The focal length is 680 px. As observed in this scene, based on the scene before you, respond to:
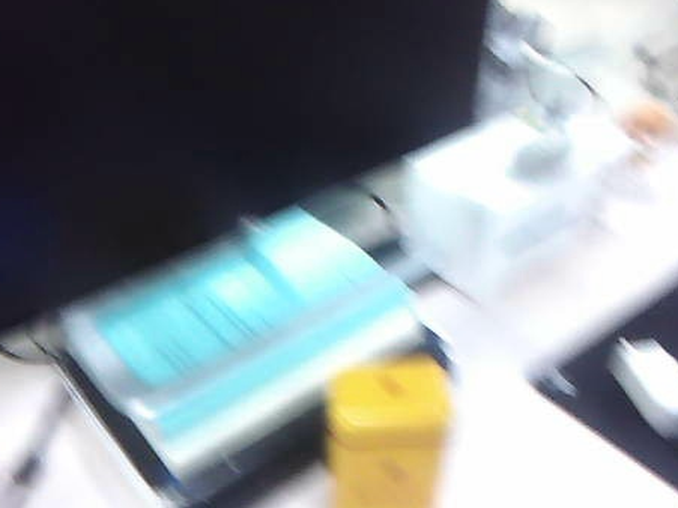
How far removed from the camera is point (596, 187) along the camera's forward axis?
2.568 ft

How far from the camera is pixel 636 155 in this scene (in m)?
0.89

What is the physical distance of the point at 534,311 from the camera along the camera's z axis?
73.7 cm

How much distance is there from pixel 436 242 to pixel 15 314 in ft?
1.51

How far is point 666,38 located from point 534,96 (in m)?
3.19

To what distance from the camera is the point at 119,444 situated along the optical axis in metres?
0.53

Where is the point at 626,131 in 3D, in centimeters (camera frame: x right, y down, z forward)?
(36.3, -15.4, 88.2)

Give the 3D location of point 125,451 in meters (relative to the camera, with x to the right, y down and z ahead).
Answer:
(-0.167, 0.155, 0.526)

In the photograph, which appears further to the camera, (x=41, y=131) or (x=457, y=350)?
(x=457, y=350)

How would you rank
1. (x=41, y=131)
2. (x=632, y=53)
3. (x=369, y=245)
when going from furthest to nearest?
1. (x=632, y=53)
2. (x=369, y=245)
3. (x=41, y=131)

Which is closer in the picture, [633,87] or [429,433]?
[429,433]

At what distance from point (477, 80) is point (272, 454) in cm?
37.4

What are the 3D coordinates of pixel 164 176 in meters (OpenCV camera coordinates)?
(-0.117, -0.052, 0.459)

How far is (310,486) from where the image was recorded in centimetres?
55.7

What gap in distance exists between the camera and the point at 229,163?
1.604ft

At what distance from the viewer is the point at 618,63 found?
342.2 centimetres

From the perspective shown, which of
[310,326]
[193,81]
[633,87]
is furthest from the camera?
[633,87]

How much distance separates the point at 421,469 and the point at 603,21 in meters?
3.82

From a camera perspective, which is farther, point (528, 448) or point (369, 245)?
point (369, 245)

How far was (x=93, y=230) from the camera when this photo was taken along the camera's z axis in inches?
17.50

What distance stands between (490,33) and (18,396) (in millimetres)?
543

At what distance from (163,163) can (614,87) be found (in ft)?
10.34

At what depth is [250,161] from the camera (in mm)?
501
